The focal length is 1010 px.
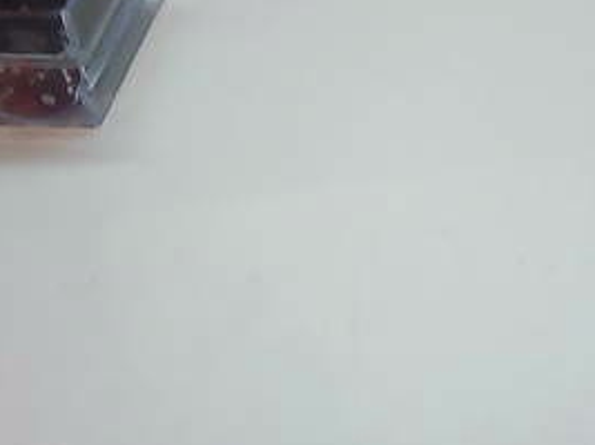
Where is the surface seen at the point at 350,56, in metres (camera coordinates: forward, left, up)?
(0.333, -0.017, 0.055)

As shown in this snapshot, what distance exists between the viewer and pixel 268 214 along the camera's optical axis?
286 millimetres

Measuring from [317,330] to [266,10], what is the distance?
0.476 ft

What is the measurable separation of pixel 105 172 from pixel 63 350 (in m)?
0.064

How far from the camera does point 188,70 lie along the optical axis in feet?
1.109

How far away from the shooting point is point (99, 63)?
1.048 ft

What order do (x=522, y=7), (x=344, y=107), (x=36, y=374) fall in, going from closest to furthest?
(x=36, y=374) → (x=344, y=107) → (x=522, y=7)

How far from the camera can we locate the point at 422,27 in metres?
0.340

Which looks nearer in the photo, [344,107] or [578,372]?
[578,372]

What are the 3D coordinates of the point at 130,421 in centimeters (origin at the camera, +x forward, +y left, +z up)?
(24.5, 3.8, -4.5)

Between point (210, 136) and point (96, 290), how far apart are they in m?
0.063

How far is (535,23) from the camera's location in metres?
0.334

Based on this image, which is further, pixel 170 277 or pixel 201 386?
pixel 170 277

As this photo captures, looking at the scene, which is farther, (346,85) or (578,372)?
(346,85)

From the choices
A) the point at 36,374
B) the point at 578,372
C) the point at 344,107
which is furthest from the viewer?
the point at 344,107

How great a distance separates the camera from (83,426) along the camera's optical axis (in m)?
0.246

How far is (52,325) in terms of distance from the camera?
26.8cm

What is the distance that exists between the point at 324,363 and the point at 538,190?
8.0 cm

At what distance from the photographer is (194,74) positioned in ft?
1.101

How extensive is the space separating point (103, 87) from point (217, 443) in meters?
0.132

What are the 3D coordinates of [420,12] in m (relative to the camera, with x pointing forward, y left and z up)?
(0.346, -0.042, 0.073)

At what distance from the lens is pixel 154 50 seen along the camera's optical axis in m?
0.347
